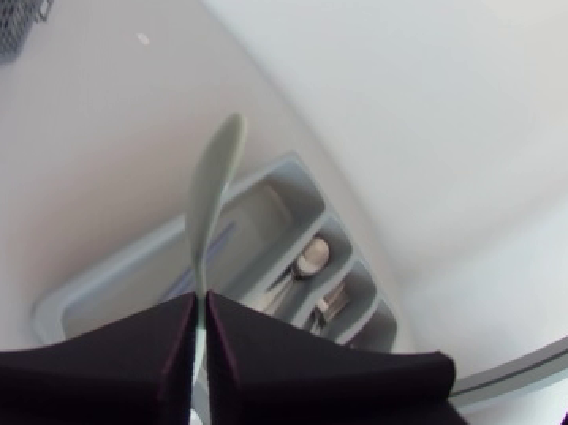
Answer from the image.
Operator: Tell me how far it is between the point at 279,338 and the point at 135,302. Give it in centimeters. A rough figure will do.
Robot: 23
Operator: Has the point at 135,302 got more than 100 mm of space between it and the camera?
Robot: Yes.
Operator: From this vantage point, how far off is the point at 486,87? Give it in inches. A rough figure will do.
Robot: 22
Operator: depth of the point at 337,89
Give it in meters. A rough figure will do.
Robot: 0.65
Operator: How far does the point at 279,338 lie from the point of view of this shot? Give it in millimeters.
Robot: 65
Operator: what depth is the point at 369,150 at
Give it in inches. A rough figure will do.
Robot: 27
